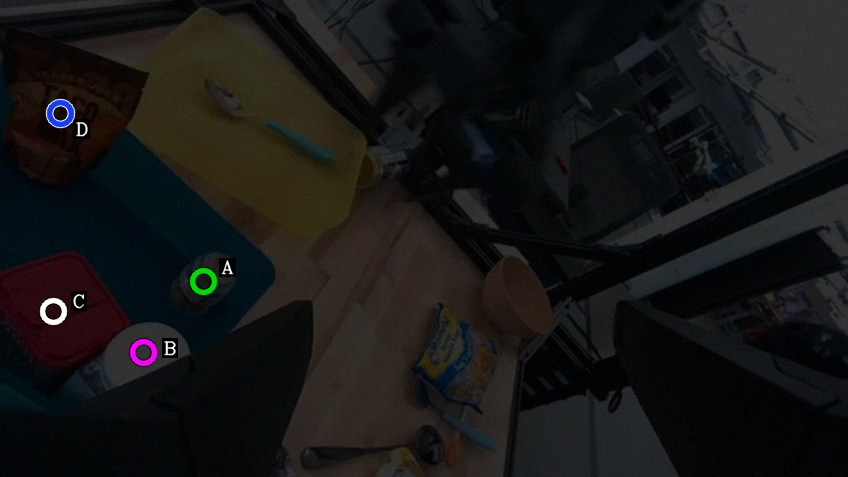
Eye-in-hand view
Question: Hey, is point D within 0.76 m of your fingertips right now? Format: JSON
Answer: {"value": true}

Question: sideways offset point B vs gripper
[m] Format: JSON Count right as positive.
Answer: {"right_m": -0.177}

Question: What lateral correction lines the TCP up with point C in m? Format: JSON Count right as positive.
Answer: {"right_m": -0.230}

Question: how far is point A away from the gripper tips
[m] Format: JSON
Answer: {"value_m": 0.316}

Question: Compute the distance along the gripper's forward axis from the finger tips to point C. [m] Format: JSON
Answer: {"value_m": 0.123}

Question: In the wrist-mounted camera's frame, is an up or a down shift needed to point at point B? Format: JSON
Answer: {"value": "down"}

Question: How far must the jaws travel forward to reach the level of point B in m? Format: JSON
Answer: {"value_m": 0.116}

